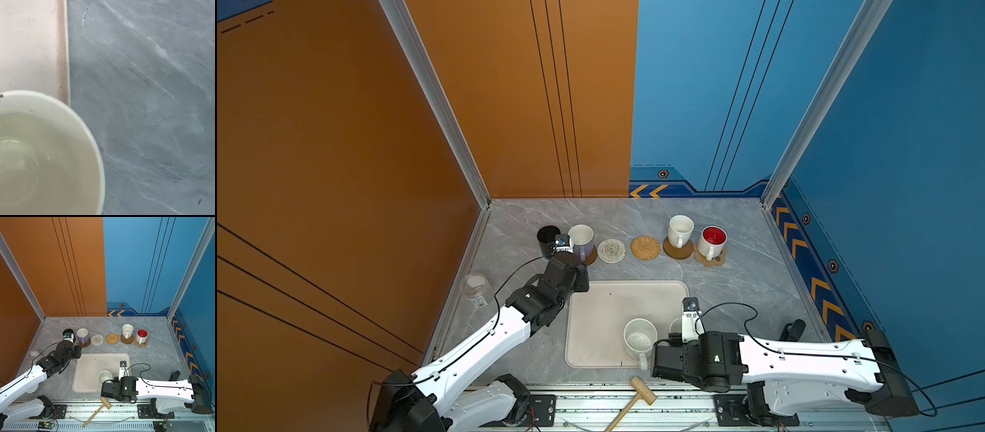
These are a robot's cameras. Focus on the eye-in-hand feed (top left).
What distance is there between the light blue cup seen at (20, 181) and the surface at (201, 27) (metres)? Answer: 0.236 metres.
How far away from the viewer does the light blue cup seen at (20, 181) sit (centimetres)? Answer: 22.0 centimetres.
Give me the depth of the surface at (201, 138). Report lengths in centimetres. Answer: 30.4 centimetres.
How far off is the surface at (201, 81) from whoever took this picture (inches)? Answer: 12.4 inches.
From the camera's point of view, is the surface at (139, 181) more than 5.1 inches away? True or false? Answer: True.
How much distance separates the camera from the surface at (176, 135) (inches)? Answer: 11.6 inches.
